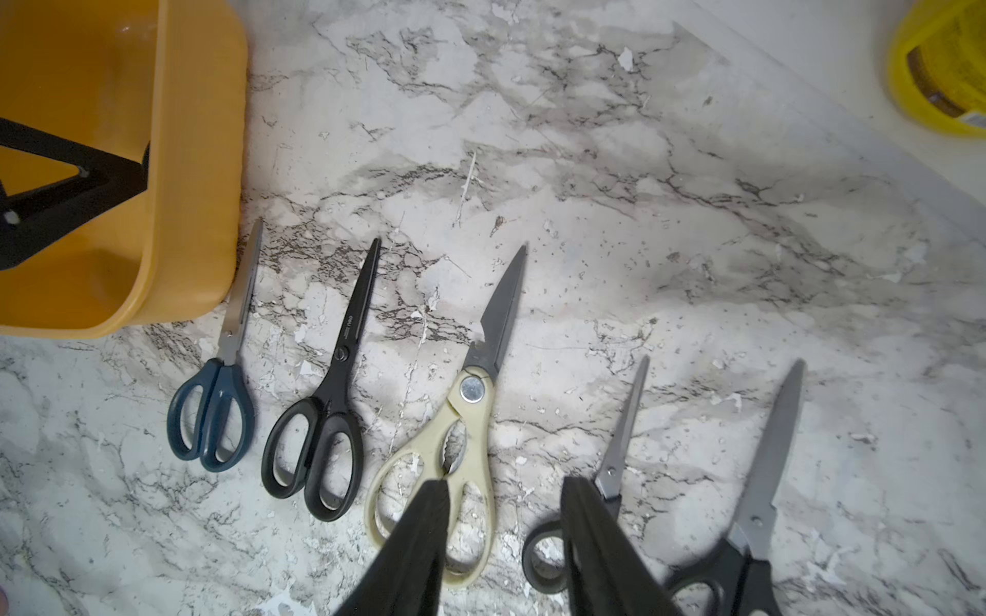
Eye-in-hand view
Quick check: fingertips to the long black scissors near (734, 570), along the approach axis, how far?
4.1 centimeters
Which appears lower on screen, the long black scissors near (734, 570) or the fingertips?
the long black scissors near (734, 570)
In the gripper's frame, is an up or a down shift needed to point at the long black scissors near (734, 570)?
down
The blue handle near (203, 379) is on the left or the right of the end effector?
left
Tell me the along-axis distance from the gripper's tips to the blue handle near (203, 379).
13.4 centimeters
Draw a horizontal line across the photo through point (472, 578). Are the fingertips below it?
no
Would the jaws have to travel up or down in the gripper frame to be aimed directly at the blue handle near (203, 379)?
down
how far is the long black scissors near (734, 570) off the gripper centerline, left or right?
right: 12.3 centimeters
